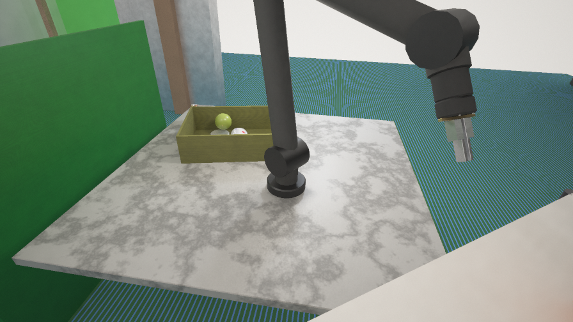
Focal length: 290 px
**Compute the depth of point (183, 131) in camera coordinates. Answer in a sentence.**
That's 113.8 cm.

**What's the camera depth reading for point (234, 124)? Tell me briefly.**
137.6 cm or so.

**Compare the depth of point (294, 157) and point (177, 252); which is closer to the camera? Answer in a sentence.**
Point (177, 252) is nearer.

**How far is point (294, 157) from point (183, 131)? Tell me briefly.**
Looks like 50.6 cm.

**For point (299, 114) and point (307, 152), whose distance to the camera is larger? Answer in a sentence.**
Point (299, 114) sits farther back.

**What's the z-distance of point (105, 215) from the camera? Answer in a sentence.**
The camera is 87.2 cm from point (105, 215).

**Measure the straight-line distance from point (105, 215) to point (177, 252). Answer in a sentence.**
That's roughly 29.2 cm.

